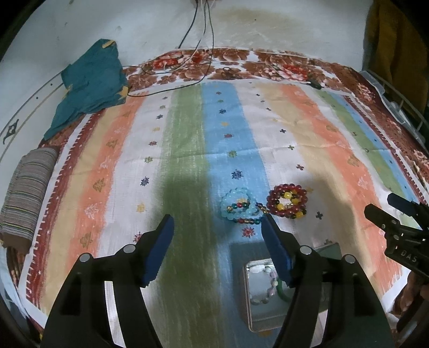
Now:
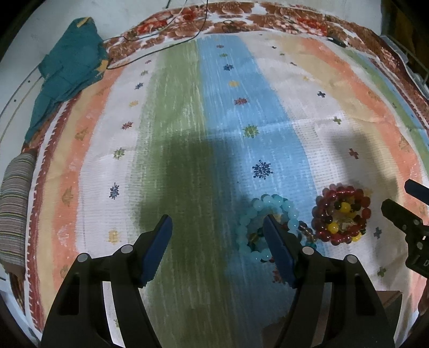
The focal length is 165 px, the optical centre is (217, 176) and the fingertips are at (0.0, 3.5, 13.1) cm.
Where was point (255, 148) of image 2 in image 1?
[234, 163]
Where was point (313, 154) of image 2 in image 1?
[269, 167]
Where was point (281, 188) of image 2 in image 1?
[247, 184]
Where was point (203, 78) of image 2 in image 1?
[205, 118]
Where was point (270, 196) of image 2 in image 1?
[240, 188]
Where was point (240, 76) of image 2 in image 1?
[230, 118]
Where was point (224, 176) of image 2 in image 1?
[215, 177]
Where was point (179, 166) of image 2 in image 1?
[189, 170]
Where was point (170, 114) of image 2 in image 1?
[183, 140]
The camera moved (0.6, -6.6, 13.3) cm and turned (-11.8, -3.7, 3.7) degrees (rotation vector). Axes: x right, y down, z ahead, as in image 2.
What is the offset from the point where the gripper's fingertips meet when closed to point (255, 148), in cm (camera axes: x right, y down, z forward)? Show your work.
Match in image 1: (234, 163)
Lens distortion: small
Corrected for the turn = (234, 163) rotated by (11.8, 3.7, -3.7) degrees = (244, 126)
Disparity in y = 126 − 148 = -22 px
Pixels from centre = 126 − 176 = -50 px
Depth = (focal length × move down − pixels from centre × move ahead) / disparity = (165 × (-6.6) − (-50) × 13.3) / (-22) = (-1089 − (-665)) / (-22) = -424 / (-22) = 19.3 cm
Right of the camera ≈ 4.6 cm
Down from the camera ≈ -3.4 cm
Offset = (right, down, depth) − fingertips = (4.6, -3.4, 19.3) − (0.0, 3.5, 13.1) = (4.6, -6.9, 6.2) cm
Would the fingertips close on that exact spot? no
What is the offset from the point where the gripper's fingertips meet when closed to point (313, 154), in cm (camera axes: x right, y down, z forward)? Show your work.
Match in image 1: (269, 167)
Lens distortion: too large to triangulate
Depth by eye ≈ 18.0 cm
Right of the camera ≈ 12.0 cm
Down from the camera ≈ -2.8 cm
Offset = (right, down, depth) − fingertips = (12.0, -2.8, 18.0) − (0.0, 3.5, 13.1) = (12.0, -6.3, 4.9) cm
Would the fingertips close on that exact spot? no
